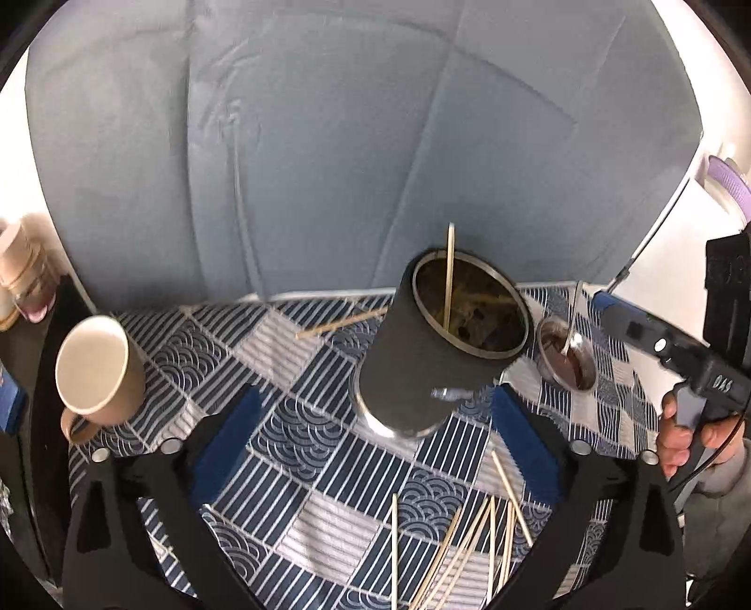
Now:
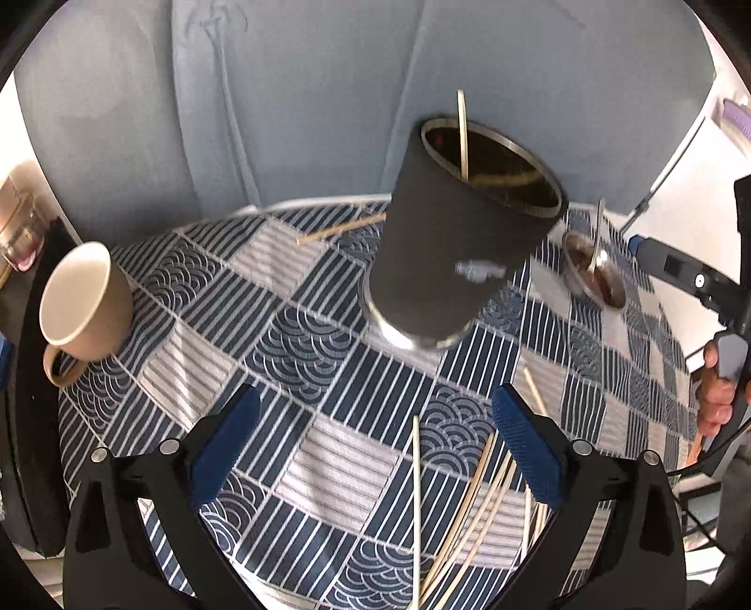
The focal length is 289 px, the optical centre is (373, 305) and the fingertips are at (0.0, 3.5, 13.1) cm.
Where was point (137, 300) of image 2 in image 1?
[148, 373]
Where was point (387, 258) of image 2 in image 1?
[376, 371]
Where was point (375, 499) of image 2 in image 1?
[360, 558]
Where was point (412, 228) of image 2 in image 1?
[399, 358]
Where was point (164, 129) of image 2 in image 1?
[175, 213]
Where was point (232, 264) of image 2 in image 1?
[236, 352]
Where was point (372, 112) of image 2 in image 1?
[370, 219]
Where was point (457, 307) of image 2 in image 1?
[433, 414]
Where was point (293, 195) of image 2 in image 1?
[293, 288]
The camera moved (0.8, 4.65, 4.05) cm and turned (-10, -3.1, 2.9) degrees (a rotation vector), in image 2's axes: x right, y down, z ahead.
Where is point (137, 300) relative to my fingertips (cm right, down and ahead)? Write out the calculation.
Same point in image 1: (148, 373)
Lens distortion: too large to triangulate
Estimated depth ≈ 21.5 cm
Right of the camera ≈ -23.3 cm
Down from the camera ≈ -0.6 cm
Offset = (right, down, depth) - fingertips = (-23.3, -0.6, 21.5) - (0.0, 3.5, 13.1) = (-23.3, -4.1, 8.4) cm
Between the fingers? no
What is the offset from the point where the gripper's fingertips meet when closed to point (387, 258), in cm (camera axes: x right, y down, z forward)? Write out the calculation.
Same point in image 1: (376, 371)
Lens distortion: small
Corrected for the turn = (376, 371) rotated by (10, 3.1, -2.9) degrees = (393, 319)
Shift in y = 319 - 258 = 61 px
Pixels from centre = 319 - 305 = 14 px
Depth = (focal length × move down - pixels from centre × move ahead) / shift = (289 × 4.65 - 14 × 4.05) / 61 = (1343.85 - 56.7) / 61 = 1287.15 / 61 = 21.1 cm
Right of the camera = (x - centre x) × depth / focal length = (387 - 373) × 21.1 / 289 = 1.0 cm
Down from the camera = (y - centre y) × depth / focal length = (258 - 305) × 21.1 / 289 = -3.4 cm
Offset = (right, down, depth) - fingertips = (1.0, -3.4, 21.1) - (0.0, 3.5, 13.1) = (1.0, -6.9, 8.0) cm
Between the fingers? no
